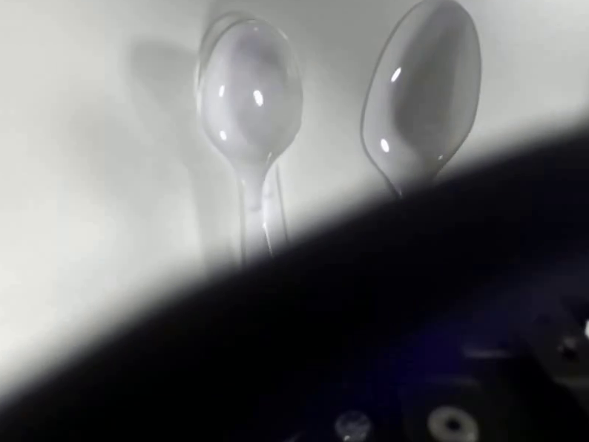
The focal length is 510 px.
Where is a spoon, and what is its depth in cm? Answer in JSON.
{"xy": [422, 101], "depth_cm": 22.6}
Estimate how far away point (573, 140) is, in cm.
26.6
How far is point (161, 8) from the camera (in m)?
0.181
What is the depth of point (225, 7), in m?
0.189
